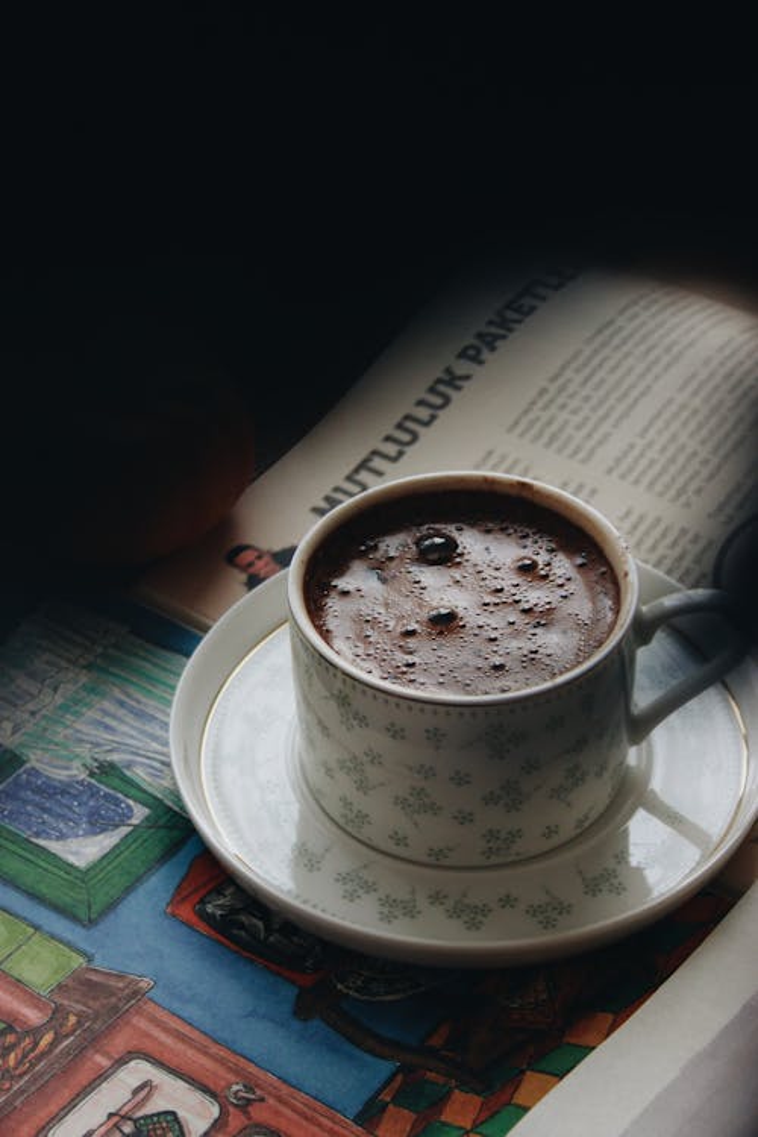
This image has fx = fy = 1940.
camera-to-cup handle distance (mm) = 388
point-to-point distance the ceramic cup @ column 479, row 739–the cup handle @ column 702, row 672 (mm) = 58
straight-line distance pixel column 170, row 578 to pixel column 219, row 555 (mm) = 14
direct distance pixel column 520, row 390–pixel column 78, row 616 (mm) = 136
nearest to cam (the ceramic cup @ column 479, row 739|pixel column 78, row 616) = ceramic cup @ column 479, row 739
